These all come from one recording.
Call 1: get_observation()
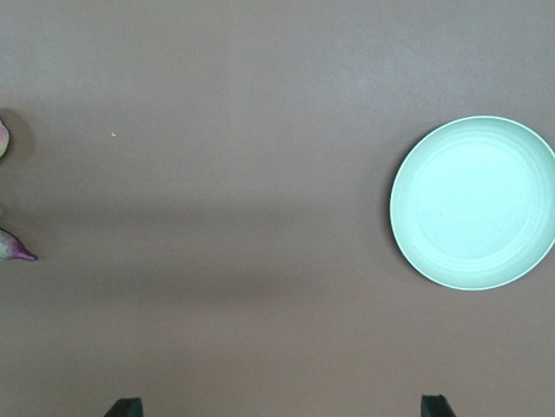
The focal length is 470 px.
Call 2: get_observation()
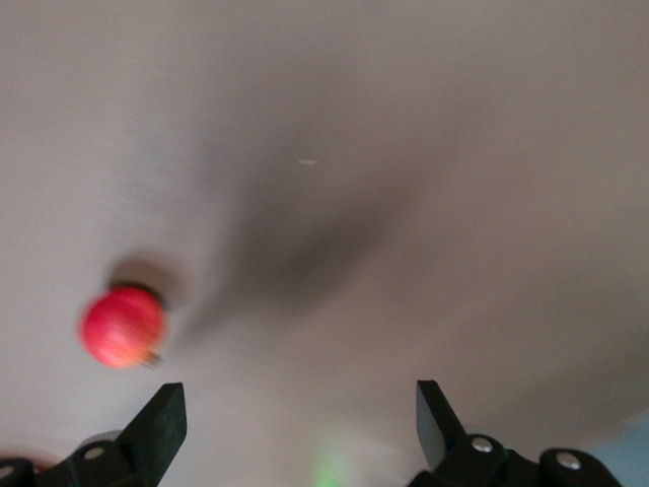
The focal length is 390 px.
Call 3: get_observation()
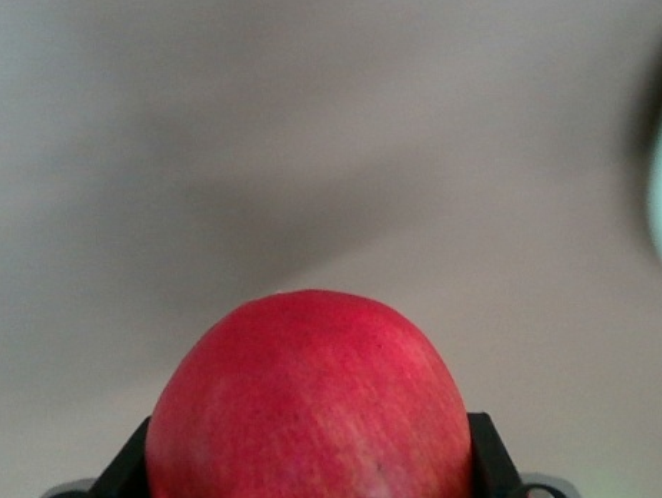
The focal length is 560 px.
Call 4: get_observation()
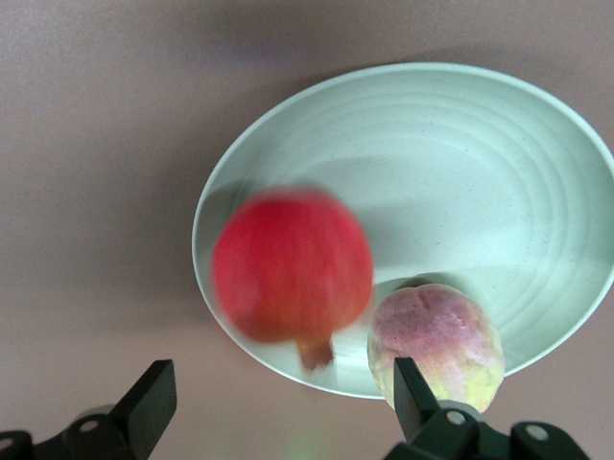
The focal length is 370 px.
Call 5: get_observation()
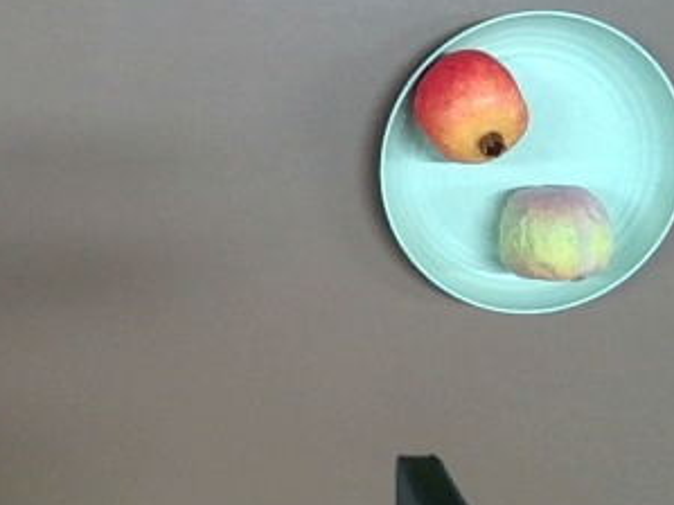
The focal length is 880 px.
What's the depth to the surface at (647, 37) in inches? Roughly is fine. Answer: Maybe 26 inches.
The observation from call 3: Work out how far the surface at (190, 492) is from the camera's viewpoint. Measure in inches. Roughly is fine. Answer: 4 inches, roughly.
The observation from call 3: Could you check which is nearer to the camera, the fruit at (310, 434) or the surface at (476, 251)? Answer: That would be the fruit at (310, 434).
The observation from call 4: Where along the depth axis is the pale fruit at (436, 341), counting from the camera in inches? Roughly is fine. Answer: Close to 7 inches.
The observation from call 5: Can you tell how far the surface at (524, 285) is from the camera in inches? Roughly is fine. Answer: About 27 inches from the camera.
